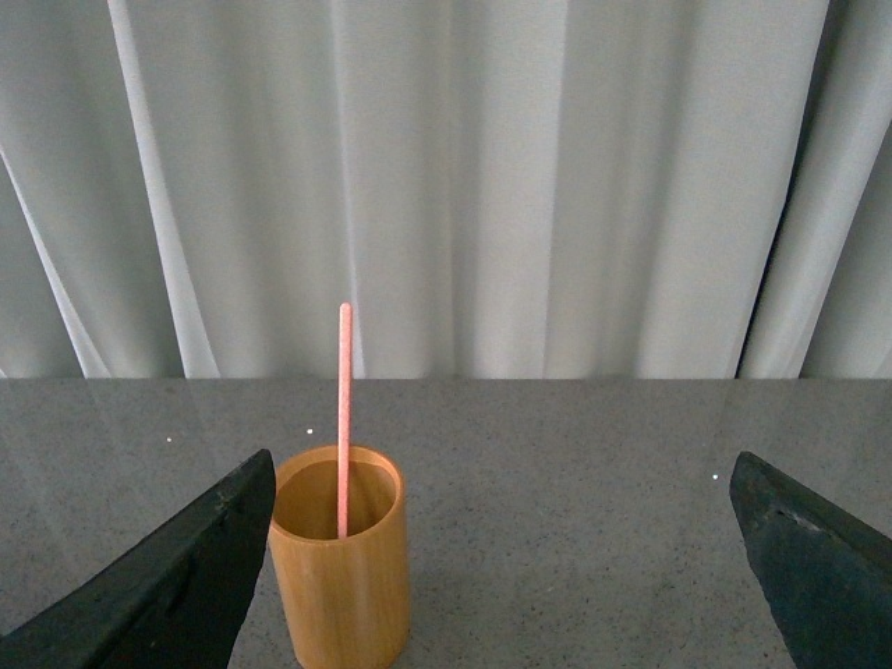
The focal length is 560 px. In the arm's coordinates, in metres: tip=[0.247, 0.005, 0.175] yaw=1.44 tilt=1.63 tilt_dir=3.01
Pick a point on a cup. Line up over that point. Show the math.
Cup: at (342, 586)
Where the gripper would land: below the image
Offset right in the image ≈ -0.069 m
Offset up in the image ≈ 0.131 m
Image right, in the arm's axes = (cos(yaw), sin(yaw)) = (cos(1.44), sin(1.44)) = (0.130, 0.991)
Image up, in the arm's axes = (-sin(yaw), cos(yaw)) = (-0.991, 0.130)
Move = offset right × image right + offset up × image up = -0.069 × (0.130, 0.991) + 0.131 × (-0.991, 0.130) = (-0.139, -0.051) m
Target = tip + move = (0.247, 0.005) + (-0.139, -0.051) = (0.108, -0.046) m
Distance to move = √((-0.139)² + (-0.051)²) = 0.148 m
Lined up before the move (within 0.02 m)? 0.148 ≥ 0.02, so no
